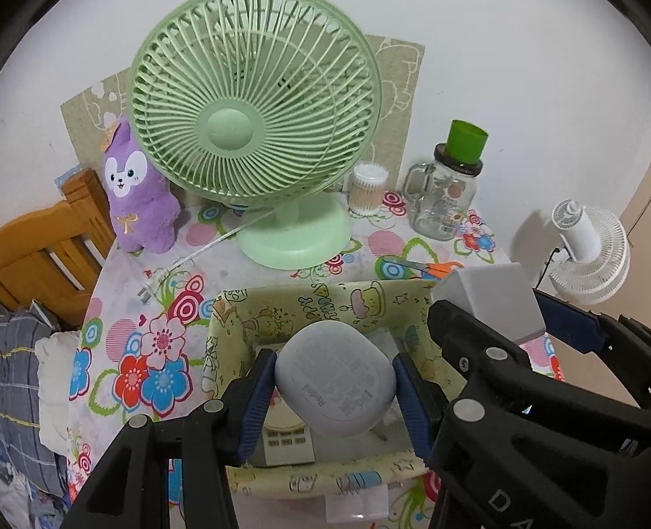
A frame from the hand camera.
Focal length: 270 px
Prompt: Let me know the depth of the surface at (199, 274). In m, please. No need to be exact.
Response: About 0.34 m.

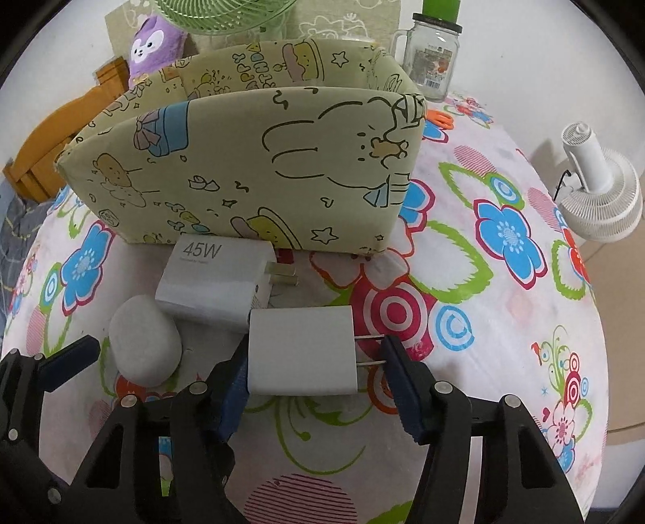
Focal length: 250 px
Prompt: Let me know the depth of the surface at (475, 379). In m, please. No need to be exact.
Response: About 0.11 m.

